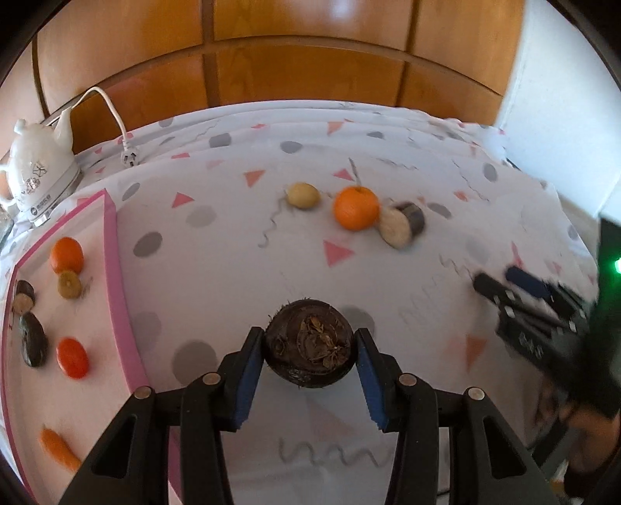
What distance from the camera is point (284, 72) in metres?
0.319

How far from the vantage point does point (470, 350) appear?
139 millimetres

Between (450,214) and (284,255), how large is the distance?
7.72 inches

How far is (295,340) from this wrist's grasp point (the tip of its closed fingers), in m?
0.028

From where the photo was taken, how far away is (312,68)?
32.3 centimetres

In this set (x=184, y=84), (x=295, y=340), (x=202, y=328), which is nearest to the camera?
(x=295, y=340)

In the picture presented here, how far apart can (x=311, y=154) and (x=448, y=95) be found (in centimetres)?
45.1

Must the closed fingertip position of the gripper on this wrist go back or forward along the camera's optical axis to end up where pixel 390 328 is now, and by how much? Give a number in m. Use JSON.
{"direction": "forward", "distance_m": 0.021}

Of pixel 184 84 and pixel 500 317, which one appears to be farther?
pixel 184 84

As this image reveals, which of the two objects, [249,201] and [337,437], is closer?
[337,437]

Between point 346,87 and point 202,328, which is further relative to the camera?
point 346,87

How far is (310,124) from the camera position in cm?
29.6

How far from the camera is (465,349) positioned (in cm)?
14.0

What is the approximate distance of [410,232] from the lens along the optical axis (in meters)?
0.176

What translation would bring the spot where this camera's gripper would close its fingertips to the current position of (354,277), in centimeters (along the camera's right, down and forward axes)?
(3.4, -2.9, 4.4)

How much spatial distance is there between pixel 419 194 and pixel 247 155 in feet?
0.713

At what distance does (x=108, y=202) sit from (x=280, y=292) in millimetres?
214

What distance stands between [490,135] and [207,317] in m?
0.639

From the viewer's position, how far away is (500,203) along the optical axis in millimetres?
254

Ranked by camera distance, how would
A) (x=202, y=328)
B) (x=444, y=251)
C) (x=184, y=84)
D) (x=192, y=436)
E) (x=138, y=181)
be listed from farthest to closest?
(x=184, y=84)
(x=138, y=181)
(x=444, y=251)
(x=202, y=328)
(x=192, y=436)

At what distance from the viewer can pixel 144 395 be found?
60 mm

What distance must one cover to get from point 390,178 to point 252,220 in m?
0.177

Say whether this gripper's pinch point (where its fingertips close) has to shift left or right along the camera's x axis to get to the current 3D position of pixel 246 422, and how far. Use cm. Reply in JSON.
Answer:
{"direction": "left", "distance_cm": 3.4}

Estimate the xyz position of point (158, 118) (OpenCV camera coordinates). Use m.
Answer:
(-0.281, -0.286, 0.314)

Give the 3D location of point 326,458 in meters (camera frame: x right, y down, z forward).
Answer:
(0.010, 0.101, 0.099)

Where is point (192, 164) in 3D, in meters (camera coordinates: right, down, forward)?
(-0.145, -0.132, 0.252)

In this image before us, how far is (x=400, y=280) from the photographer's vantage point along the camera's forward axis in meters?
0.176
